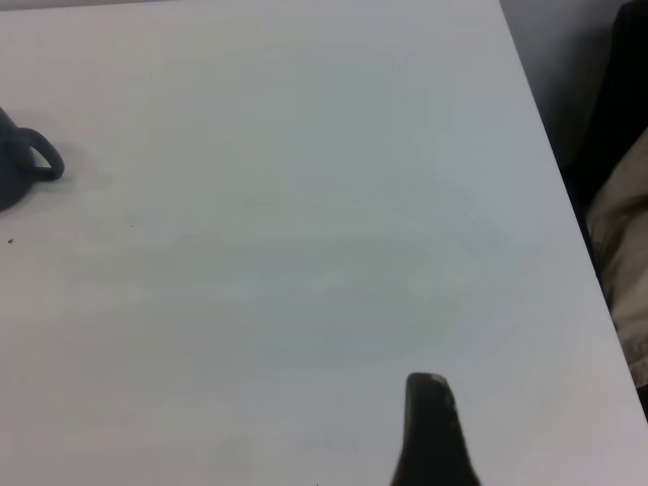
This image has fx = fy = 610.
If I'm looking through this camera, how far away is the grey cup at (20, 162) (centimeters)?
55.0 centimetres

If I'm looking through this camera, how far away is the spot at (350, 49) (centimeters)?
67.6 centimetres

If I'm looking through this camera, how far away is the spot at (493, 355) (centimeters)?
48.9 centimetres

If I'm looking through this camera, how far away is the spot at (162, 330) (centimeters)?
50.4 centimetres

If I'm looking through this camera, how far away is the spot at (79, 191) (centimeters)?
57.9 centimetres

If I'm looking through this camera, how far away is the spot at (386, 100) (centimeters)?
63.6 centimetres

